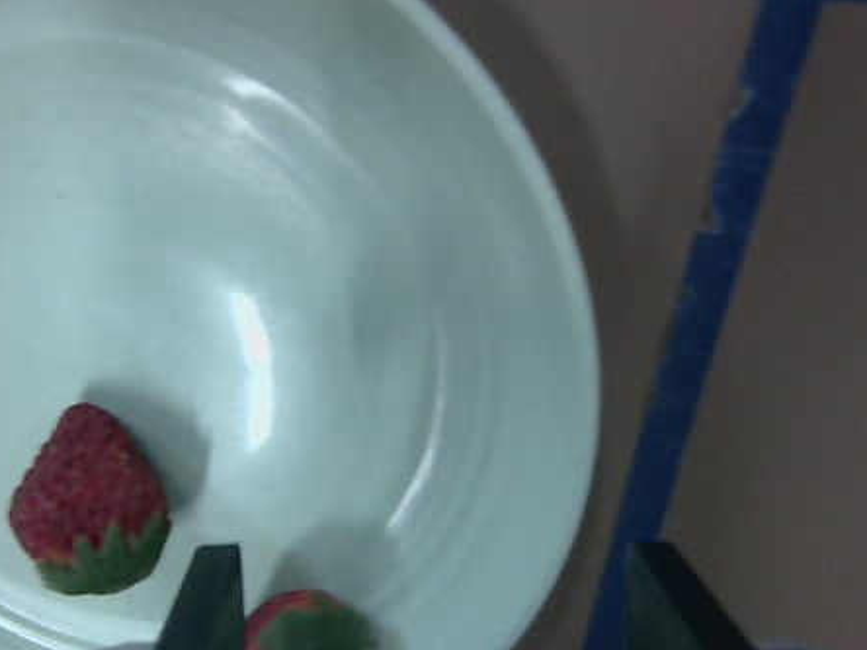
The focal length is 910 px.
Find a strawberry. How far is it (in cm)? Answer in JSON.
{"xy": [90, 518], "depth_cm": 18.4}
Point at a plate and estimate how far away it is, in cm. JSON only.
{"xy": [155, 161], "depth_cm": 17.3}
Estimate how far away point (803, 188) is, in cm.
16.3
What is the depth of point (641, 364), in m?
0.18
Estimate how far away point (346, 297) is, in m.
0.18
